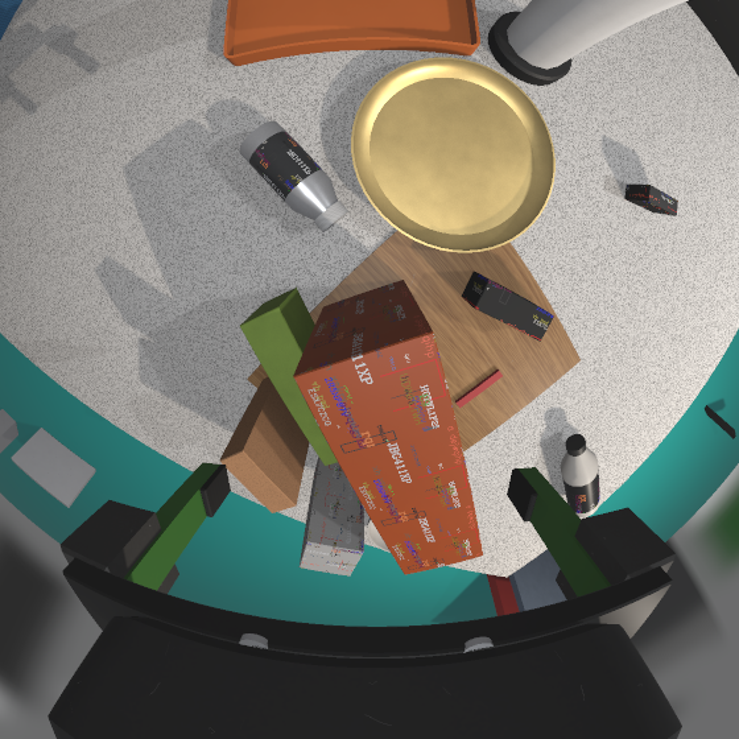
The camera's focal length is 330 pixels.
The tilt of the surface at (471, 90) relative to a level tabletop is 1°.
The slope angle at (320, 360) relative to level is 89°.
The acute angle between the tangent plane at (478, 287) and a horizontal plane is 89°.
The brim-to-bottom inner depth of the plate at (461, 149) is 16 millimetres.
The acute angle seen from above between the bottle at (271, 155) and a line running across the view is 51°.
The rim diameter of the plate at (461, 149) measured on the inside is 192 millimetres.
